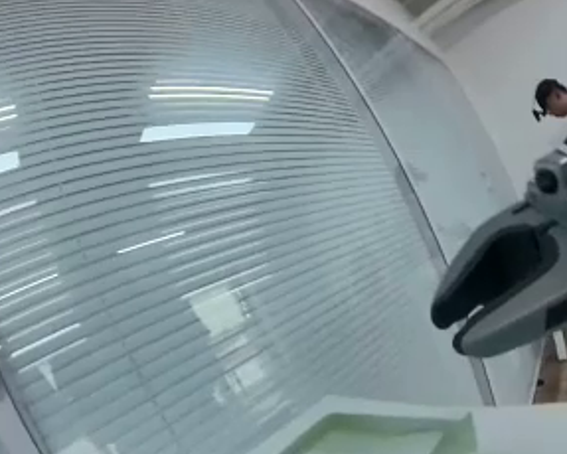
From the camera's point of view, which is nearer: the surface at (467, 299) or the surface at (253, 370)?
The surface at (467, 299).
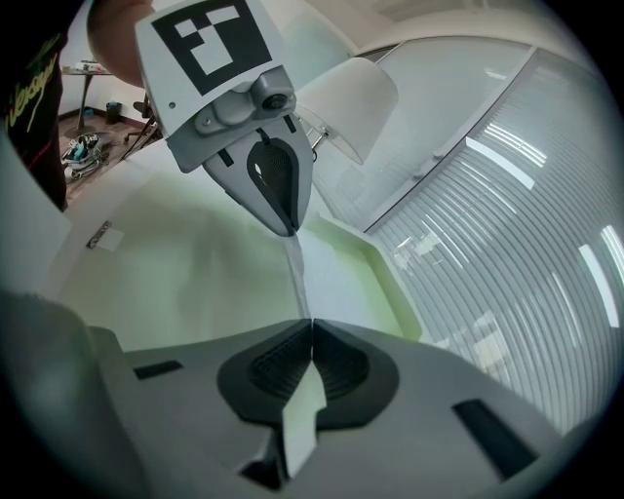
From the camera's point of view, which is nearer: the surface at (361, 172) or the surface at (314, 329)?
The surface at (314, 329).
